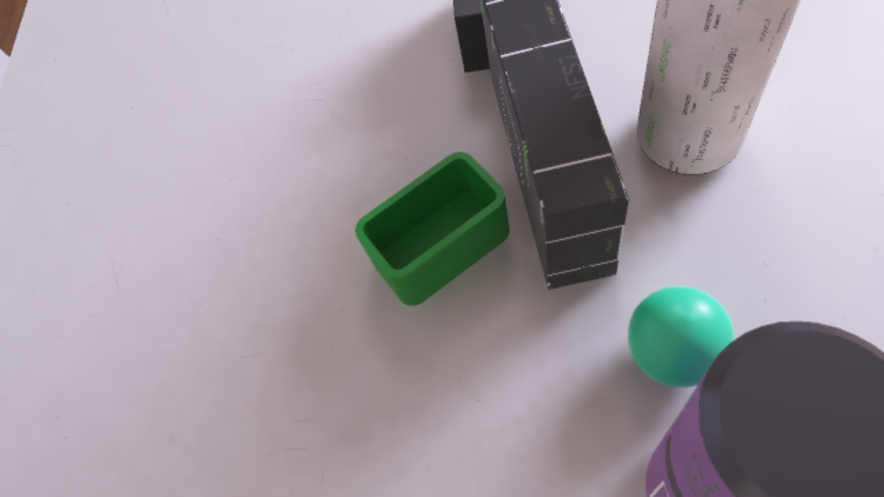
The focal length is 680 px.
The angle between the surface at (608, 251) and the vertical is 0°.
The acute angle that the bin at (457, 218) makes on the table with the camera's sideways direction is 36°.
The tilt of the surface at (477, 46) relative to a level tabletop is 90°.
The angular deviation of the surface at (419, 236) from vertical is 89°.
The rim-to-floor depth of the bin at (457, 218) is 0.031 metres.
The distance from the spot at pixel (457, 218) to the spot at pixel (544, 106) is 0.085 metres.
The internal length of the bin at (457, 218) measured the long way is 0.061 metres.
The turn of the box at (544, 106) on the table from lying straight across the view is 80°.
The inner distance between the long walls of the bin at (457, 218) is 0.031 metres.
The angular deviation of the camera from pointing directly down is 28°.
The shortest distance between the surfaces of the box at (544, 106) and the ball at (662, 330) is 0.023 metres.
